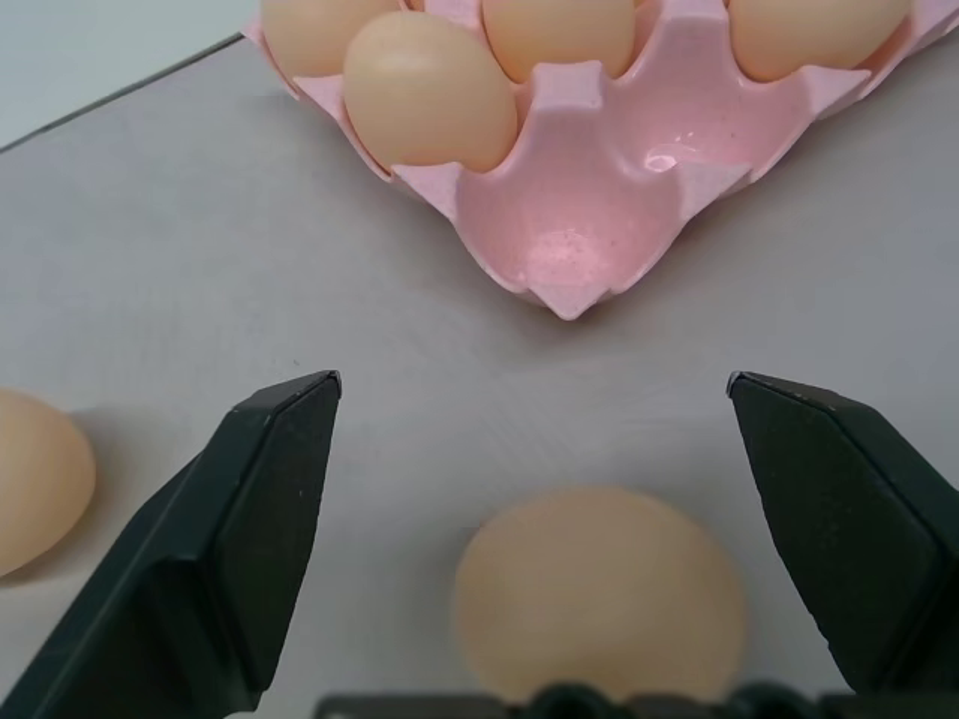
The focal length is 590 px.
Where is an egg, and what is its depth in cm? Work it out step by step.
Location: (427, 96)
Edges: (343, 87), (512, 95)
Apparent span = sqrt((512 - 343)**2 + (95 - 87)**2) = 169 px
Real span ~ 3.9 cm
Depth = focal length * real span / apparent span = 590 * 3.9 / 169 = 13.6 cm
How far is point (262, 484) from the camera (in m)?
0.068
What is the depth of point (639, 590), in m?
0.096
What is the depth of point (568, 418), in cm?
12.9
